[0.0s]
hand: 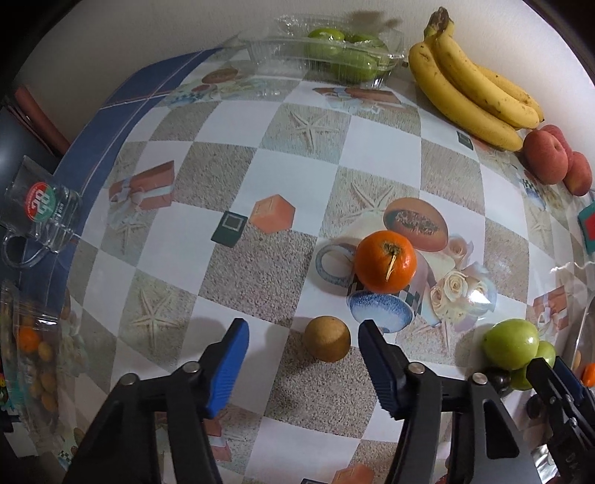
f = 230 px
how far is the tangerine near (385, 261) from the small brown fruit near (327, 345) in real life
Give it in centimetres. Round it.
roughly 5 centimetres

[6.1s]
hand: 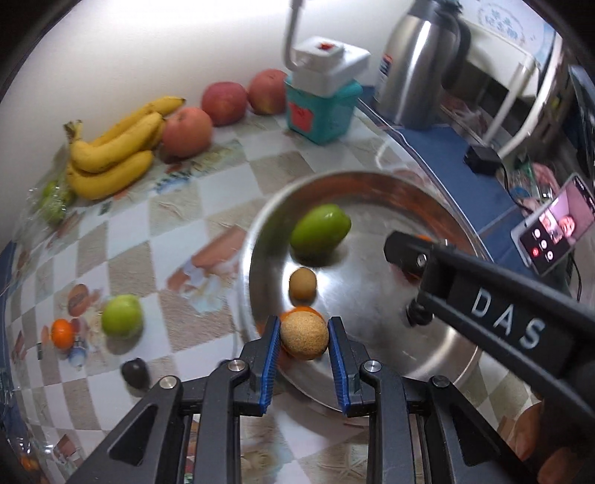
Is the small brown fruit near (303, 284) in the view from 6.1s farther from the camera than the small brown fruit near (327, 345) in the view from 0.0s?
yes

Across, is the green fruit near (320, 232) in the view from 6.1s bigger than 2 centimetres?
yes

